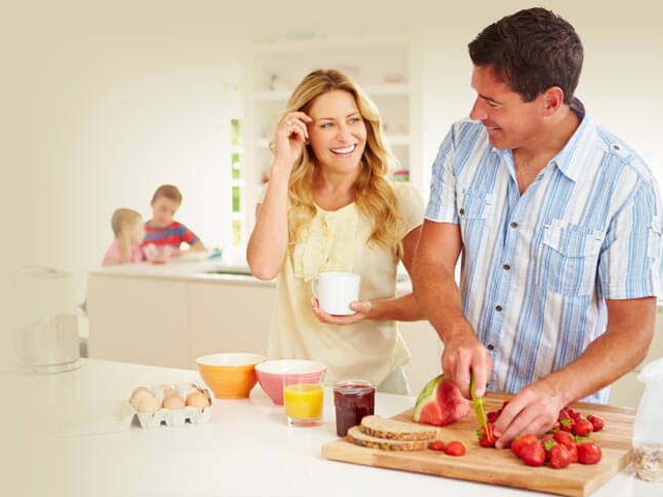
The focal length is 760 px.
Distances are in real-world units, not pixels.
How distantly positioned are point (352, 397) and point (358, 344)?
0.56 m

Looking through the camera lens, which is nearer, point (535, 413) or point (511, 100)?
point (535, 413)

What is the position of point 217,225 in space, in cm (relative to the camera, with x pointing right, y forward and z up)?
(-72, 473, 15)

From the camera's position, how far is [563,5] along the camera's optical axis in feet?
11.1

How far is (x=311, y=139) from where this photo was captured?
201 cm

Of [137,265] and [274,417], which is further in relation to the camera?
[137,265]

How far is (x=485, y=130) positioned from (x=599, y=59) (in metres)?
2.38

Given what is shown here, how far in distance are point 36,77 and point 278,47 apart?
397 centimetres

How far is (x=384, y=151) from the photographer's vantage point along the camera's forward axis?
2.01 metres

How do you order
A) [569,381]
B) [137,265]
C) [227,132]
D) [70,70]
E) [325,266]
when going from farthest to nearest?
[227,132]
[137,265]
[325,266]
[569,381]
[70,70]

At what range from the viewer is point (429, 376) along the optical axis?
299 cm

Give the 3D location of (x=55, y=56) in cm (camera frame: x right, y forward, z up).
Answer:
(-32, 87, 22)

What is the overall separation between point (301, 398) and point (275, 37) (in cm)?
341

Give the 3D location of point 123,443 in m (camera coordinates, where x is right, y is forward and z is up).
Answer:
(-0.38, 1.37, -0.35)

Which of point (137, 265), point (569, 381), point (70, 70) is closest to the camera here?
point (70, 70)

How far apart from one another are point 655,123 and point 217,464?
3287mm

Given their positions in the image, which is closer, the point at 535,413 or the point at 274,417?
the point at 535,413

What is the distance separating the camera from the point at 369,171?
6.66 feet

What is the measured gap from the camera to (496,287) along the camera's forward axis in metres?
1.65

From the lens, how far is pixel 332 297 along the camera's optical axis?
1747 mm

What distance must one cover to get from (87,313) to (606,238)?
2890 millimetres

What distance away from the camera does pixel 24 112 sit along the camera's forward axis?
1.71 ft

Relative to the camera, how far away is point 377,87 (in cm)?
416
